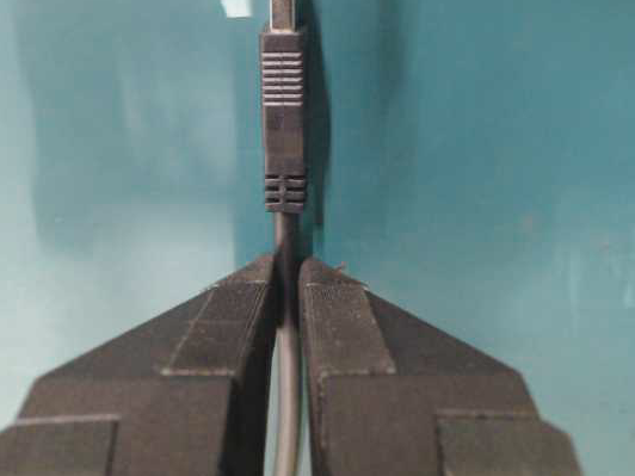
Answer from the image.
<question>Where along the depth axis is pixel (186,352), counting from the camera? In m, please. A rough figure will do.</question>
<answer>0.10 m</answer>
<question>From the viewpoint of this shot, is pixel (604,13) under 0.07 m away? (yes/no)</question>
<answer>no</answer>
<question>Between pixel (103,246) and pixel (185,461), which is further from where the shot was taken?</question>
<answer>pixel (103,246)</answer>
<question>Length of the straight line joining pixel (186,352) and pixel (574,291)? In m, please. A rough figure will do.</question>
<answer>0.11 m</answer>
<question>How far does the camera sit from pixel (574,291)? In m, please. A rough figure will do.</question>
<answer>0.18 m</answer>
